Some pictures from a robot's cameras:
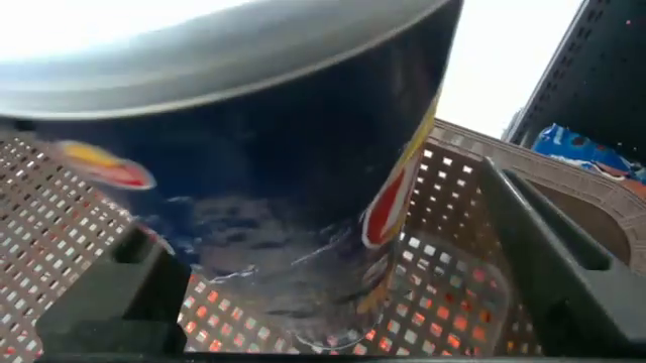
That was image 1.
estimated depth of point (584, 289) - 7.5 centimeters
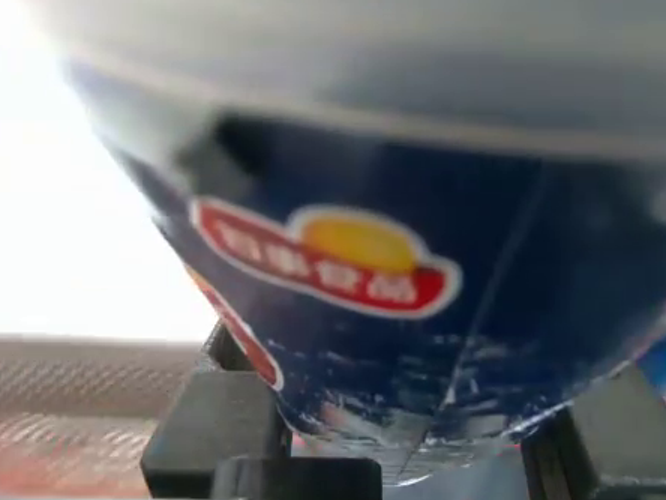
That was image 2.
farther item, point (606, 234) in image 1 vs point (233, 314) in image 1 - Point (233, 314) in image 1
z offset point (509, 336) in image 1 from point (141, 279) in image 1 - 10.6 centimeters
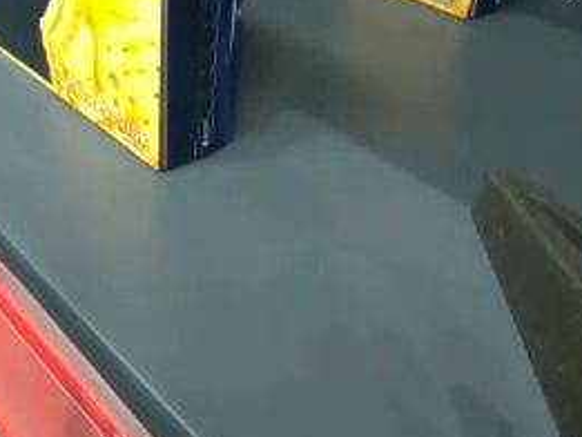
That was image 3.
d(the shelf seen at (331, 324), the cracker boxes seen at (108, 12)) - 12.9 centimeters
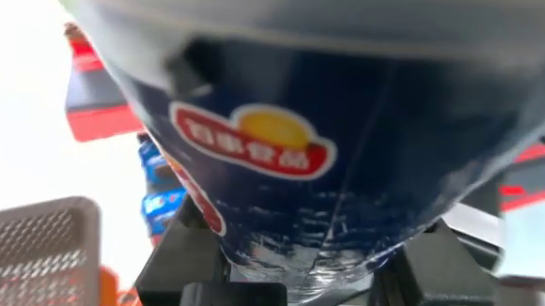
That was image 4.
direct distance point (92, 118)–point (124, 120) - 3.6 centimeters
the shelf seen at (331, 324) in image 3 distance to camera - 21.2 centimeters
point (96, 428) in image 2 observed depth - 36.2 centimeters
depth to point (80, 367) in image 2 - 35.3 centimeters
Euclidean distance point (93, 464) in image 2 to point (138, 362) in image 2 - 8.7 centimeters
